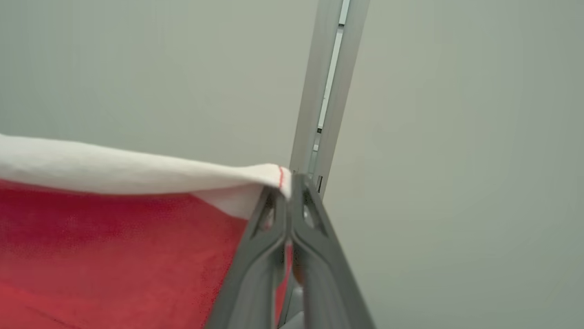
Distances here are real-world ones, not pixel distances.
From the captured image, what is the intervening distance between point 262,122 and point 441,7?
341 mm

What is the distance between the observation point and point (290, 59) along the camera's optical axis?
1.933 ft

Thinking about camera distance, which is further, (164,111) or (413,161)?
(164,111)

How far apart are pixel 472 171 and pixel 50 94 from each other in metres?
0.91

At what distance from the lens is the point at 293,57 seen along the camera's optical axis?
586 mm

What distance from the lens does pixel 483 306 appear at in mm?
599

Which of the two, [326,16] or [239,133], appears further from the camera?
[239,133]

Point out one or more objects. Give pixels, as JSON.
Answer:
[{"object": "garment", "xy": [43, 243]}]

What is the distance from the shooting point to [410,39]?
528 mm

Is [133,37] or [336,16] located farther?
[133,37]

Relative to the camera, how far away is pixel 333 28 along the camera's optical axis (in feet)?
1.81

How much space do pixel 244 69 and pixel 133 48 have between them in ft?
0.82

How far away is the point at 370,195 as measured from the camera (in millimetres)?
614

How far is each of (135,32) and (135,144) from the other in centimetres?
23.3

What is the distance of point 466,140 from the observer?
54.1cm

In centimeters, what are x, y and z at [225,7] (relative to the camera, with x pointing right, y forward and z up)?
(-12.0, 59.6, 28.0)

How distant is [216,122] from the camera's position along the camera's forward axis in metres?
0.66

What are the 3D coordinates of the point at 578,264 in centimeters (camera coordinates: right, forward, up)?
(44.4, 53.6, -15.5)
